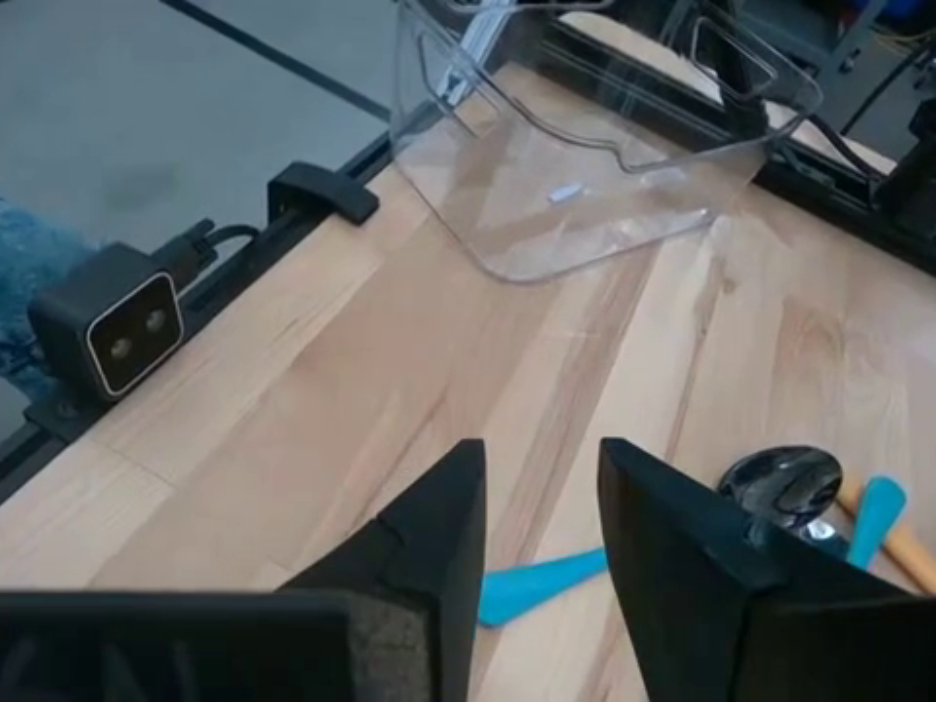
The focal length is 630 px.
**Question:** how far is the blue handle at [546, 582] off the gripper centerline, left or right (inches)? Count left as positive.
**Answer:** -0.7

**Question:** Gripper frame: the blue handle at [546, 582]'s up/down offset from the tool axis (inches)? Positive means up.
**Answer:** -4.9

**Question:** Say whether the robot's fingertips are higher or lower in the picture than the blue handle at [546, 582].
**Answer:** higher

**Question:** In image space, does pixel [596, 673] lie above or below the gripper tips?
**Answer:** below

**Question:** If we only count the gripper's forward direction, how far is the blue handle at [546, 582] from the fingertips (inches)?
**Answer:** 4.6

